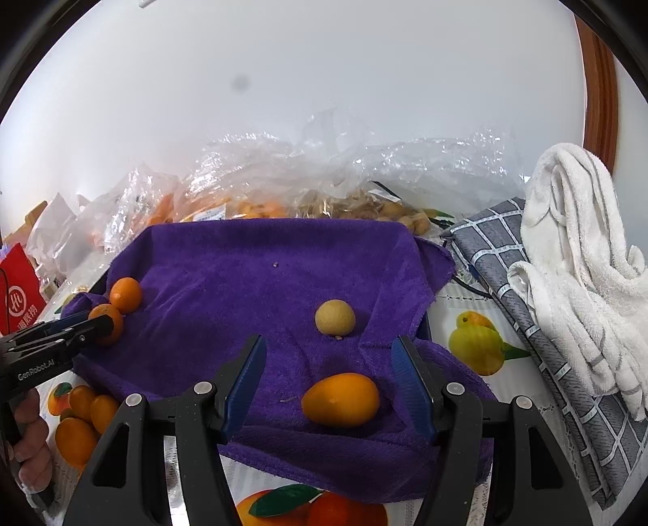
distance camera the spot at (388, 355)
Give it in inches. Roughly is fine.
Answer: 6
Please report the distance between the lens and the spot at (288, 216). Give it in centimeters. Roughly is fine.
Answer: 29
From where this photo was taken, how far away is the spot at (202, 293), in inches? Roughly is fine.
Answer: 8
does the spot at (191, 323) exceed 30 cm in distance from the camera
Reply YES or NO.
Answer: NO.
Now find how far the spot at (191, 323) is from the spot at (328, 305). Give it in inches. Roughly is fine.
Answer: 5
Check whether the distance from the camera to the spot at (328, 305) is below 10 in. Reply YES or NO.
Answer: YES.
